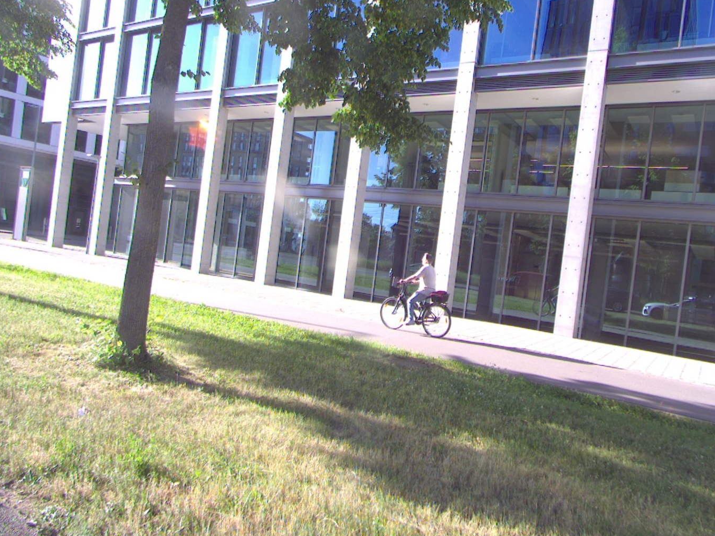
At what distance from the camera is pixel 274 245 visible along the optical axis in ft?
65.1

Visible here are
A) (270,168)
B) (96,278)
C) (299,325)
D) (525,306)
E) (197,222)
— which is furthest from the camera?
(525,306)

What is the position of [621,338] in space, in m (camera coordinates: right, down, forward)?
(8.32, 2.14, 15.69)

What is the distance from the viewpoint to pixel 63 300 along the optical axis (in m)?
9.69

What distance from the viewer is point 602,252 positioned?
15945 millimetres

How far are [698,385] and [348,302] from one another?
1023 cm

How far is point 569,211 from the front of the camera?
1318 centimetres

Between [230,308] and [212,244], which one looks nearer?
[230,308]

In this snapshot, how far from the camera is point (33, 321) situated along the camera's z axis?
7528 mm

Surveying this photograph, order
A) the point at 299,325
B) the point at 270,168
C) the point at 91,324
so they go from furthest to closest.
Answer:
the point at 270,168 > the point at 299,325 > the point at 91,324

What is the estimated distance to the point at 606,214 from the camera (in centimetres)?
1437

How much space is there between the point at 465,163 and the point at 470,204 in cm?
191

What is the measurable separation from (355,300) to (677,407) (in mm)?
11164

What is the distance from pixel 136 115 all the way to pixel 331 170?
405 inches

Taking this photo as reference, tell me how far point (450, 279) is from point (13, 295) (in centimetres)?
1041

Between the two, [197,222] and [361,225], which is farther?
[197,222]

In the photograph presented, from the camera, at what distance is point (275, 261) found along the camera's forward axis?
19991 mm

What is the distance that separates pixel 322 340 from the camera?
9.55 metres

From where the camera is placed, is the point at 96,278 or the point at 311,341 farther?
the point at 96,278

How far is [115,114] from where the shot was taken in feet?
87.1

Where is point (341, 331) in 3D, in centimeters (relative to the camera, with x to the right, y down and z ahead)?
(-30, 126, 1087)

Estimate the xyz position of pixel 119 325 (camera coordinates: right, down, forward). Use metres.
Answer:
(-3.48, 0.82, 8.03)

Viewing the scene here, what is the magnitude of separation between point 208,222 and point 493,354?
15.4 meters
